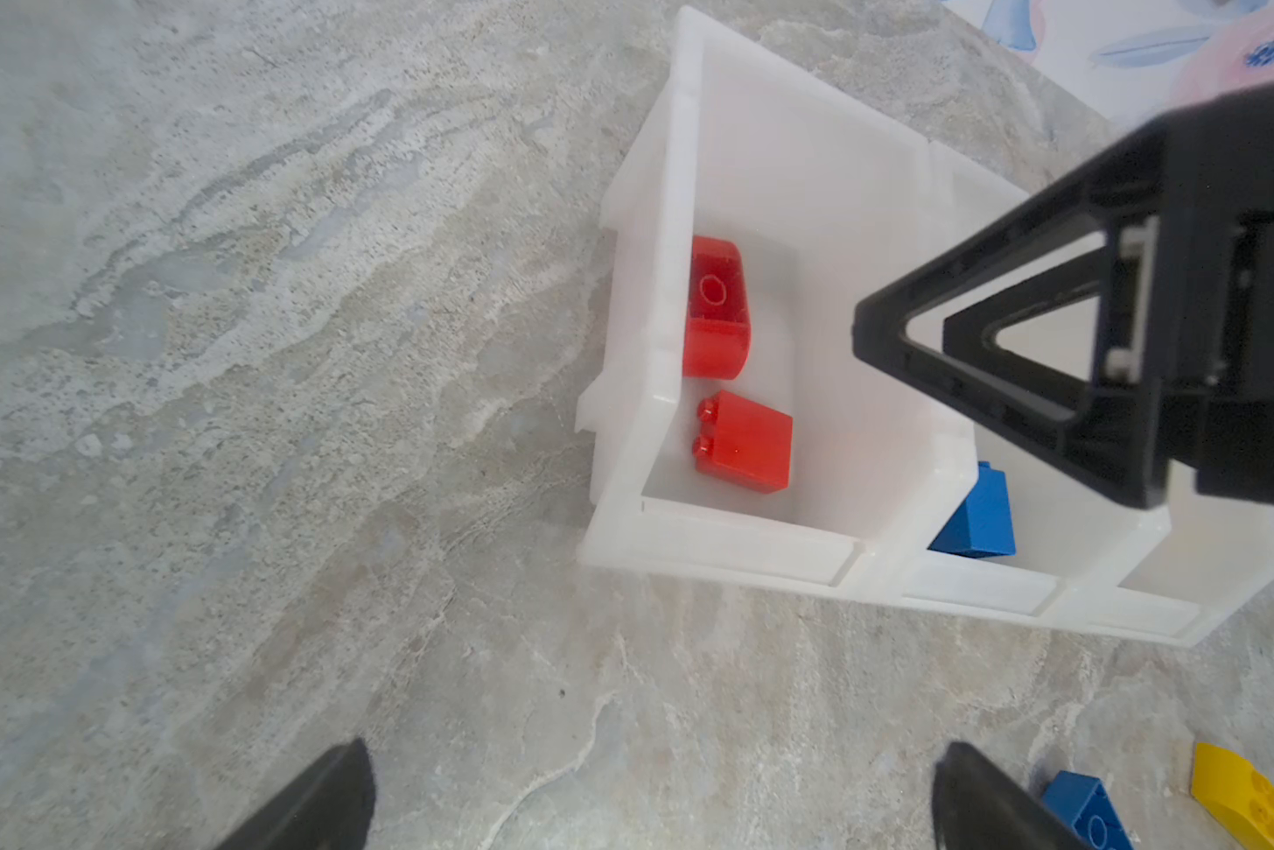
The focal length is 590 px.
Looking at this photo directly, which side of the picture is the blue lego at (976, 536) on, left or right?
Answer:
right
From the viewpoint of someone facing the lens, which side is the red lego at (744, 448) on when compared to the blue lego at (976, 536), left or right?
Answer:
right
Reading the image from its top edge downward, does the binned yellow lego at (1234, 790) come after the blue lego at (976, 536)?
Answer:
yes
If the items were numbered upward starting from the bottom of the picture, which of the red lego at (744, 448) or the binned yellow lego at (1234, 790) gets the larger number?
Answer:
the red lego
If this image were split down the middle into two tiles, which tile would hold the binned yellow lego at (1234, 790), right or left?
Answer:
right
In a left-right flipped copy of this picture, which side would the binned yellow lego at (1234, 790) be on relative to the red lego at (744, 448), left or right?
Answer:
left
